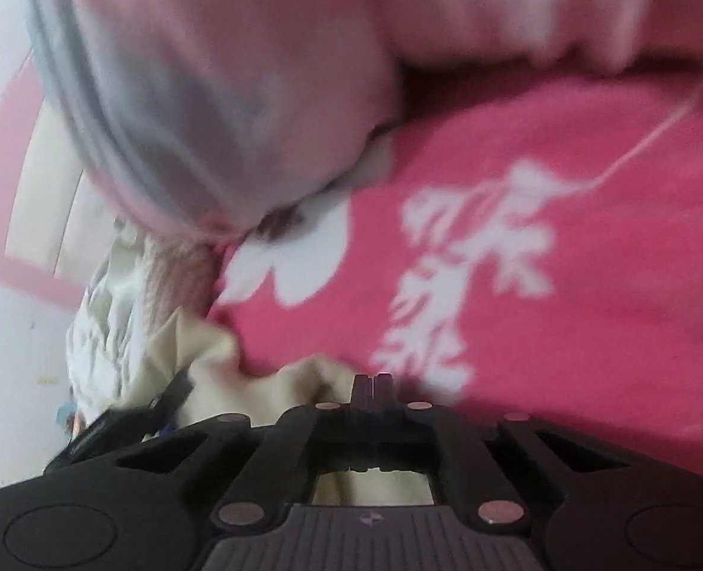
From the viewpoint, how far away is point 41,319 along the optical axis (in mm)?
1250

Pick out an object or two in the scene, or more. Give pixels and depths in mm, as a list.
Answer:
- pink blanket [644, 252]: 90 mm

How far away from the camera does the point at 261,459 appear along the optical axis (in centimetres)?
7.4

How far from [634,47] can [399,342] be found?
0.121 m

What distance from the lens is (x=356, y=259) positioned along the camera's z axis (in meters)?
0.194

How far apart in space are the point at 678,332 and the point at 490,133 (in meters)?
0.086

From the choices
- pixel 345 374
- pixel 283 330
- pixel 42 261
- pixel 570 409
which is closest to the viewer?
pixel 570 409

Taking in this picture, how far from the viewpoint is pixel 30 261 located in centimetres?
109.2

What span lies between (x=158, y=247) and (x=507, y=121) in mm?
321

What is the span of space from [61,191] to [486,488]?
1291 millimetres

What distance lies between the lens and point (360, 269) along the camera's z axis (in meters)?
0.189

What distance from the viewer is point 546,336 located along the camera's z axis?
0.110 metres

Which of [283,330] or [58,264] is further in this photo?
[58,264]

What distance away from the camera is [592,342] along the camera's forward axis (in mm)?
99

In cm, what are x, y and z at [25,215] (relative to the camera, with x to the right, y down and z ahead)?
(-94.1, -19.4, 102.0)

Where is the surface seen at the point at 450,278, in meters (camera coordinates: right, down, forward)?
(0.032, -0.002, 0.145)

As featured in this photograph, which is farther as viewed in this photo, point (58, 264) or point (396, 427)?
point (58, 264)

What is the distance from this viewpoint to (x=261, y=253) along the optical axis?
29.4cm
